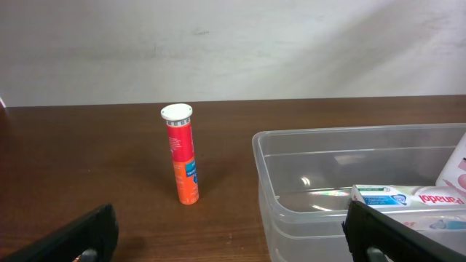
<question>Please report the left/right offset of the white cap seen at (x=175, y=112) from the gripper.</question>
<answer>Left by 6.4 centimetres.</answer>
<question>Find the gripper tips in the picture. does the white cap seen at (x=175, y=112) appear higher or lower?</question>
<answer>Higher.</answer>
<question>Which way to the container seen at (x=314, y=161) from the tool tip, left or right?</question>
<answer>Right.</answer>
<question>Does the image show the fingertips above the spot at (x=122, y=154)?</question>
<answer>No.</answer>
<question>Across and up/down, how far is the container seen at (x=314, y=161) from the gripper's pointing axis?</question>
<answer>Right by 10.9 centimetres / down by 10.2 centimetres.</answer>
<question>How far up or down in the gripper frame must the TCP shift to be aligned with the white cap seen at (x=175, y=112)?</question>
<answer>Down by 2.4 centimetres.</answer>
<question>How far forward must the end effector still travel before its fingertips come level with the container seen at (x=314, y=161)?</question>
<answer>19.6 centimetres.</answer>
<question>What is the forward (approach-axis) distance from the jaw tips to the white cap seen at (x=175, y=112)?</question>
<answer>17.5 centimetres.</answer>
